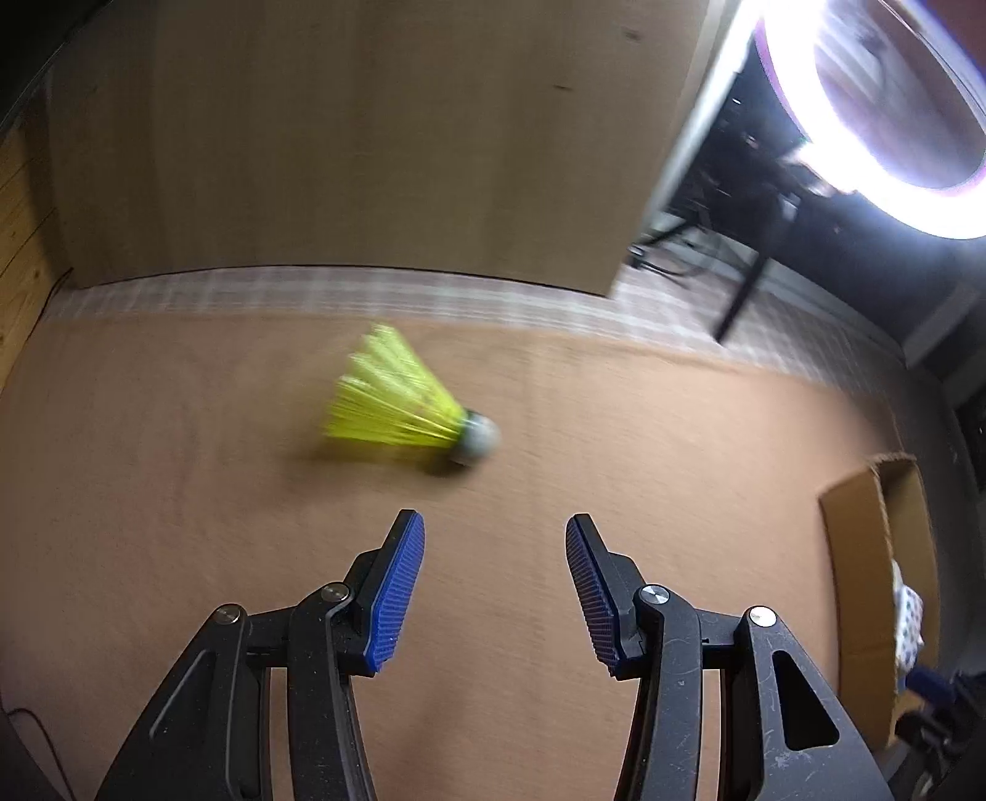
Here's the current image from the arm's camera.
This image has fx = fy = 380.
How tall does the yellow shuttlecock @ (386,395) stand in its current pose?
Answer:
54mm.
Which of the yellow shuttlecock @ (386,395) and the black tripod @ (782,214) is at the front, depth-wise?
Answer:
The yellow shuttlecock.
